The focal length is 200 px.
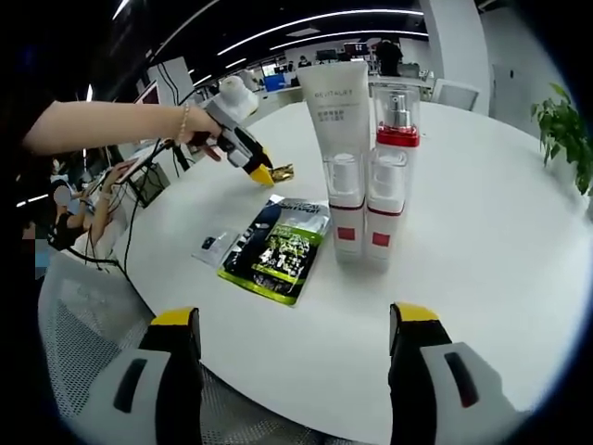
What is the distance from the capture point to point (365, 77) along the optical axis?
0.116 meters

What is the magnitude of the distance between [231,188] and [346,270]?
302mm

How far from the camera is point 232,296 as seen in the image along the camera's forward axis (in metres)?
0.209

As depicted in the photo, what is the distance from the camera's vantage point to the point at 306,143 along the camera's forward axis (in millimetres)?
481

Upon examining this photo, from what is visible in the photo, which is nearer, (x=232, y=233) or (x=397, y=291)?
(x=397, y=291)

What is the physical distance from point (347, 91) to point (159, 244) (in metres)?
0.396

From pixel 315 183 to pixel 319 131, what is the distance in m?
0.173

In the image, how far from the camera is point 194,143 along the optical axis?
0.984ft

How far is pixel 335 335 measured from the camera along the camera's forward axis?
15.3 cm

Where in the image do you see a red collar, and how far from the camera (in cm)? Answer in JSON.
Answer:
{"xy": [398, 137], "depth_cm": 12.7}

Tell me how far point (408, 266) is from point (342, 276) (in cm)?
7.4

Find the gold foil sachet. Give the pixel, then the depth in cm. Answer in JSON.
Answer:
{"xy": [282, 171], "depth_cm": 37.3}

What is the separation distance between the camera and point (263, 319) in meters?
0.180

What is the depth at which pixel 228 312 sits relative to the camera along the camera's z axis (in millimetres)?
193

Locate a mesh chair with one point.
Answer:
(94, 324)

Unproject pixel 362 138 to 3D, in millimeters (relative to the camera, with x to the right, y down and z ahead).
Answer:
(59, -73, 151)

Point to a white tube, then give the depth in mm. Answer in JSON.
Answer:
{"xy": [335, 139], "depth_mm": 159}

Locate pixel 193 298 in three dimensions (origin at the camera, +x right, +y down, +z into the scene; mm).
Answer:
(-131, 97, 217)

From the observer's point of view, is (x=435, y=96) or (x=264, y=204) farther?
(x=435, y=96)

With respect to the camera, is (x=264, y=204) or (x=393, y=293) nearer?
(x=393, y=293)

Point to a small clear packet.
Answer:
[215, 247]

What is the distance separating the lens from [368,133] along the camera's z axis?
0.149 m
